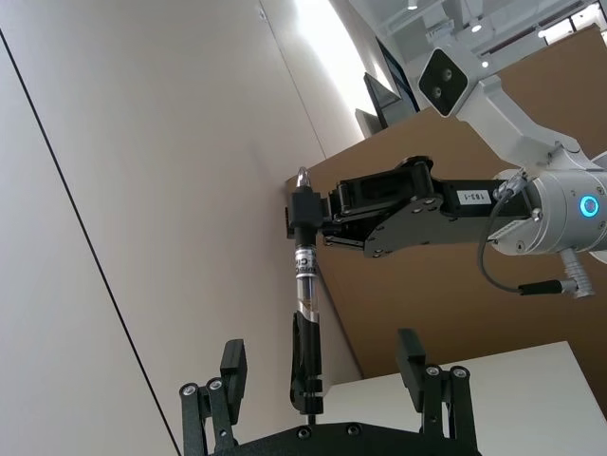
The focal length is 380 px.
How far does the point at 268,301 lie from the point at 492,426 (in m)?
0.460

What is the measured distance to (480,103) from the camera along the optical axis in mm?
282

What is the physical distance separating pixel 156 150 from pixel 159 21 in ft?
1.121

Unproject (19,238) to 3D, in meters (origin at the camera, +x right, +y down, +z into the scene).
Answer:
(-0.344, 0.020, 0.445)

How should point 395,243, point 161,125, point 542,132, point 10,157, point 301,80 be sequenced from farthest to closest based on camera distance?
point 301,80, point 161,125, point 10,157, point 542,132, point 395,243

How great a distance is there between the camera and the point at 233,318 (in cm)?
70.1

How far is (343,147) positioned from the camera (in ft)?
5.071

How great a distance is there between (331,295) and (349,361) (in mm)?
179

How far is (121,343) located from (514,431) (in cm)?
57.9

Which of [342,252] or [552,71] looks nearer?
[552,71]

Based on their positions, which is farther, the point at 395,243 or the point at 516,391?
the point at 516,391

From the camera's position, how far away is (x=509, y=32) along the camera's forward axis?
4.089m

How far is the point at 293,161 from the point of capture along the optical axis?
45.08 inches

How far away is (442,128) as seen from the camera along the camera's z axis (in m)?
0.842

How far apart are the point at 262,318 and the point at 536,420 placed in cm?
49.6

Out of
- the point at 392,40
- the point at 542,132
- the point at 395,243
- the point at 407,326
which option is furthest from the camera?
the point at 392,40

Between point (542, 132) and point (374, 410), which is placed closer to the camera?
point (542, 132)

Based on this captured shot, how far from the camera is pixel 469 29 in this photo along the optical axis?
13.881ft

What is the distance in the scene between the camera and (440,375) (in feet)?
0.528

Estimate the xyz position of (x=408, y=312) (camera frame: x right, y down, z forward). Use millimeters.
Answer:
(258, 224, 933)

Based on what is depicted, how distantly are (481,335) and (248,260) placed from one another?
0.568m

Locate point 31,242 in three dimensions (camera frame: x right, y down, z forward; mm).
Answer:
(-336, 25, 455)

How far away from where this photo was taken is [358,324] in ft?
3.267
